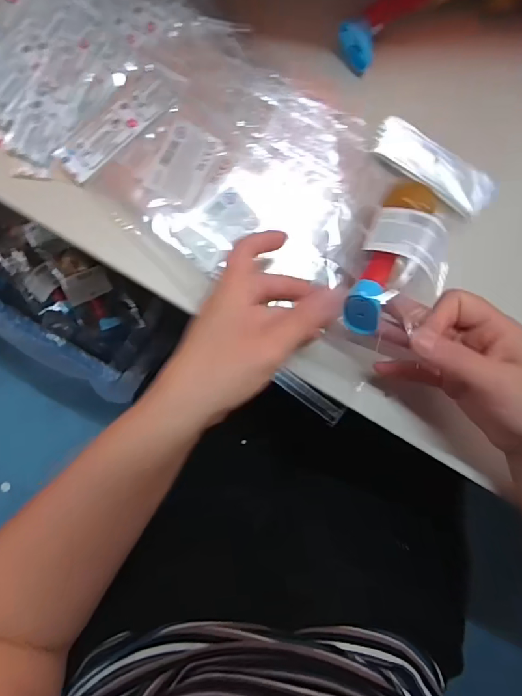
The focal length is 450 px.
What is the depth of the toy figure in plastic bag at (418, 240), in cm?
33.4
